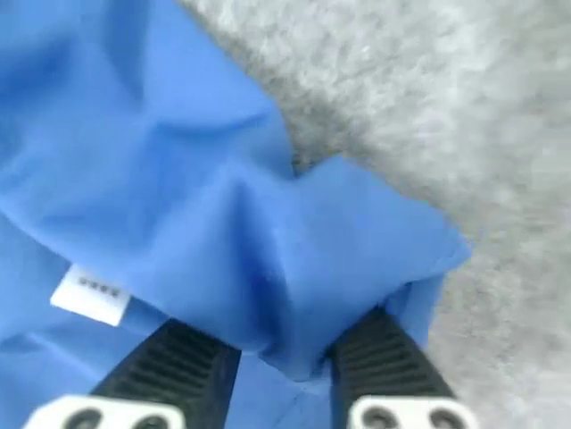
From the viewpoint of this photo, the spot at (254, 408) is 14.7 cm away.
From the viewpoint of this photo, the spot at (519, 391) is 16.2 cm away.
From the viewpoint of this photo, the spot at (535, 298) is 14.5 cm away.
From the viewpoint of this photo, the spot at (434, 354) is 15.2 cm away.
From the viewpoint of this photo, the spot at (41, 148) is 10.7 cm away.
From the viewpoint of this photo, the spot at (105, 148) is 10.8 cm away.
